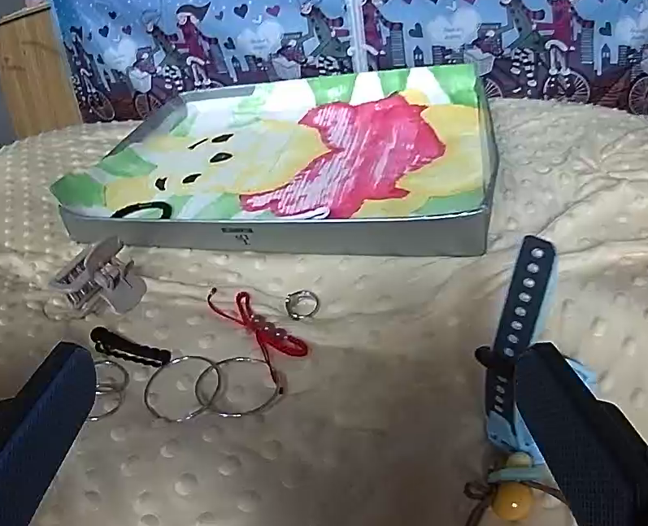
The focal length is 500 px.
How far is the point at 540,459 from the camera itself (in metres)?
0.193

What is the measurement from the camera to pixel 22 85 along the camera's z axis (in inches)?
53.66

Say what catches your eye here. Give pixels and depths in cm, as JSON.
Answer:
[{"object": "blue watch", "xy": [515, 307], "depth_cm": 18.5}, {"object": "yellow bead", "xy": [512, 503], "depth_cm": 18.2}]

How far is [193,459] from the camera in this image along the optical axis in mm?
218

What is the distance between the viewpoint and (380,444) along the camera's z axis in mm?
223

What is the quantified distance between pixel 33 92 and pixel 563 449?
1.726 m

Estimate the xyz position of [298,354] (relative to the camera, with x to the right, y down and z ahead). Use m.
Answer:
(-0.014, 0.051, 0.278)

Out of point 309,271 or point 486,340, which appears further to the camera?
point 309,271

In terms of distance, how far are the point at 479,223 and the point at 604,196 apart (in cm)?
11.4

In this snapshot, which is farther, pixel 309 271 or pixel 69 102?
pixel 69 102

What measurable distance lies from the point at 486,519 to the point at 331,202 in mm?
263

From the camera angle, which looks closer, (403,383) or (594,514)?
(594,514)

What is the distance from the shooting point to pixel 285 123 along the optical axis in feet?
1.681

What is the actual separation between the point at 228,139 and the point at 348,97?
13.5 centimetres

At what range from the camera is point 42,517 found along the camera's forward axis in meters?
0.189

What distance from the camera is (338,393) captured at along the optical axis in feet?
0.828

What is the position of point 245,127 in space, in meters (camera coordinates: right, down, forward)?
(-0.085, -0.146, 0.522)

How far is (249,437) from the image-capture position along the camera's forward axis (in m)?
0.231
